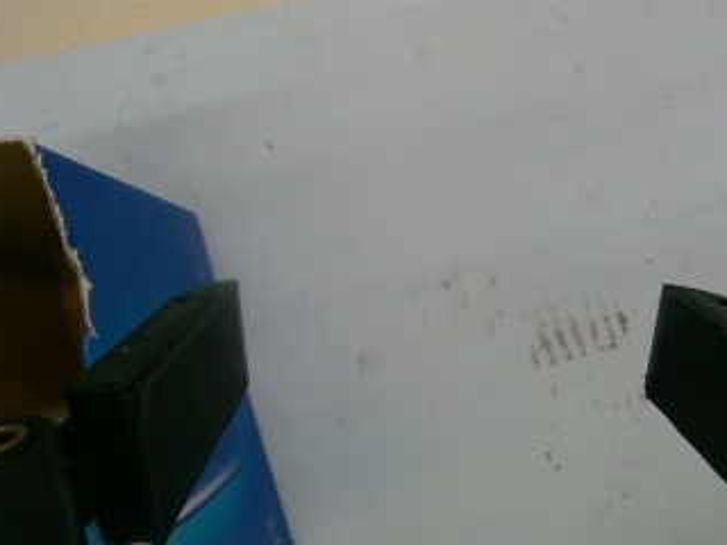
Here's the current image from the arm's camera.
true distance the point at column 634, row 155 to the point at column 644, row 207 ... 3.7 cm
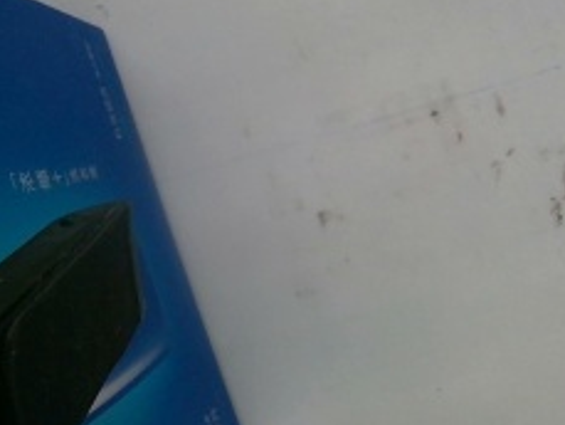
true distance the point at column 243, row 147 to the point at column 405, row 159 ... 8.3 cm
